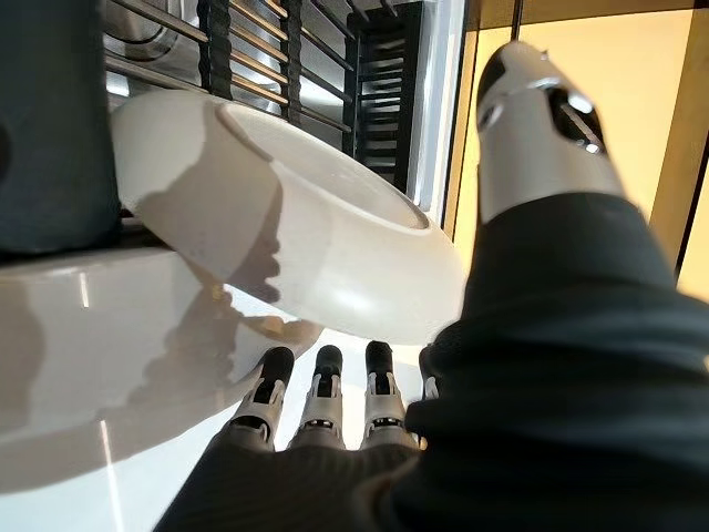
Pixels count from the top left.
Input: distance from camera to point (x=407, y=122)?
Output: Point (x=407, y=122) sits about 358 millimeters away.
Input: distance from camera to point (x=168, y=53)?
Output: Point (x=168, y=53) sits about 190 millimeters away.
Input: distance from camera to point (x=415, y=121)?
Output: Point (x=415, y=121) sits about 363 millimeters away.
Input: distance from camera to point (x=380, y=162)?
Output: Point (x=380, y=162) sits about 376 millimeters away.
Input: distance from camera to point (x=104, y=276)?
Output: Point (x=104, y=276) sits about 86 millimeters away.
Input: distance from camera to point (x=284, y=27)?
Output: Point (x=284, y=27) sits about 257 millimeters away.
